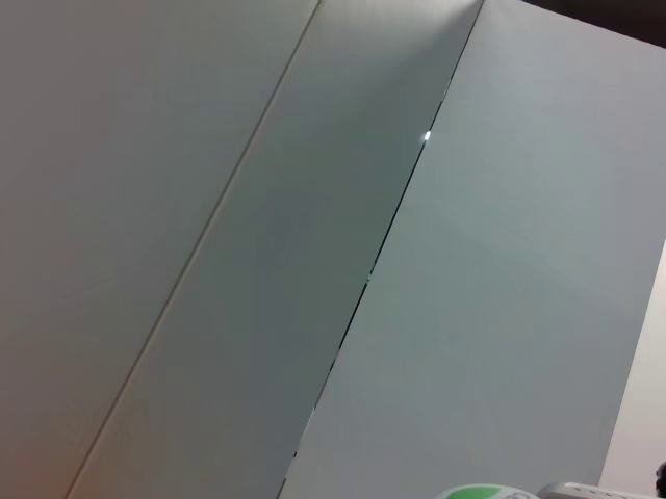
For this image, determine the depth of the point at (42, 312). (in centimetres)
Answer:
Its depth is about 45.9 centimetres.
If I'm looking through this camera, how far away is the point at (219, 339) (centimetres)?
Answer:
It's about 65.6 centimetres away.
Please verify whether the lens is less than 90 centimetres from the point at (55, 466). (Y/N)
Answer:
Y
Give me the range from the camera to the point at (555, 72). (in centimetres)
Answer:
Around 104.1 centimetres.
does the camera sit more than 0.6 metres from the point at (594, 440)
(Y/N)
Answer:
Y
